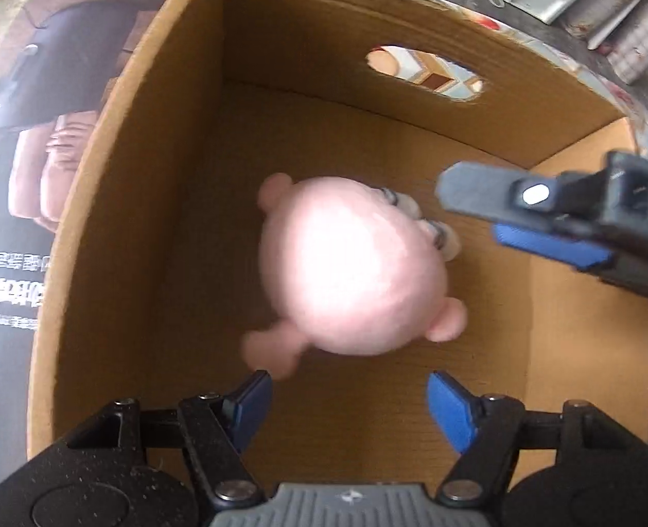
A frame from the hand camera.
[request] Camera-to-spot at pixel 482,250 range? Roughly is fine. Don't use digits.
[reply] two hundred sixty-six millimetres
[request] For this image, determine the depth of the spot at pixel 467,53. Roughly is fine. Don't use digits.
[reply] one hundred ninety-seven millimetres
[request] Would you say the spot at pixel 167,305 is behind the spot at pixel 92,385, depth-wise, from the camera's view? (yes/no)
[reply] yes
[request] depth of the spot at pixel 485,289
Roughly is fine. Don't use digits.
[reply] two hundred fifty-eight millimetres
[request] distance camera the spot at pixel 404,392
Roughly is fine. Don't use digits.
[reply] two hundred twenty-nine millimetres
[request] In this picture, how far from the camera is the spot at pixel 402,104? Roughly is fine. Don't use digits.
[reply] two hundred fifty-six millimetres
